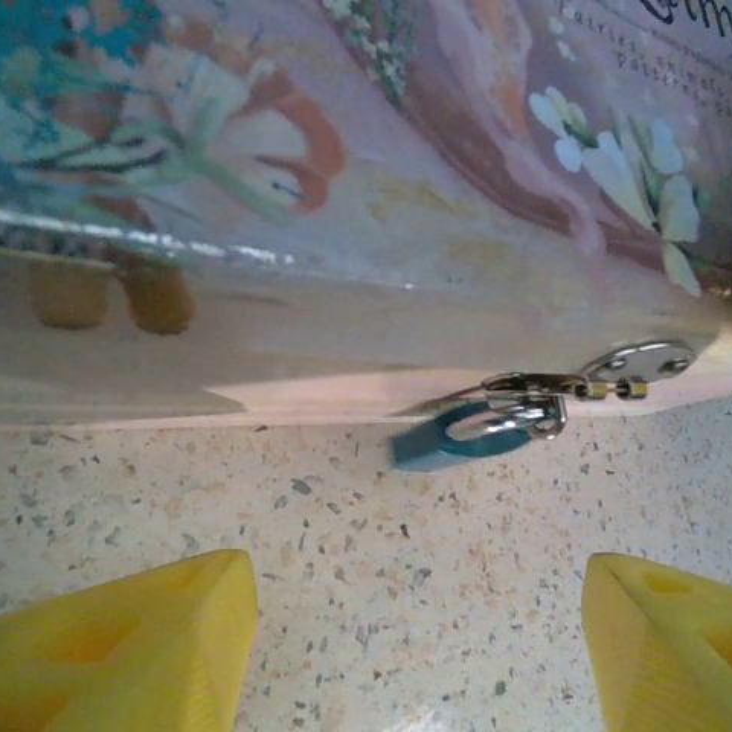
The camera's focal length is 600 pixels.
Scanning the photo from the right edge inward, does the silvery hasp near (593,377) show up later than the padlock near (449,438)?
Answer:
No
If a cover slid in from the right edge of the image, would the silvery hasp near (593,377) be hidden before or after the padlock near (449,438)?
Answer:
Before
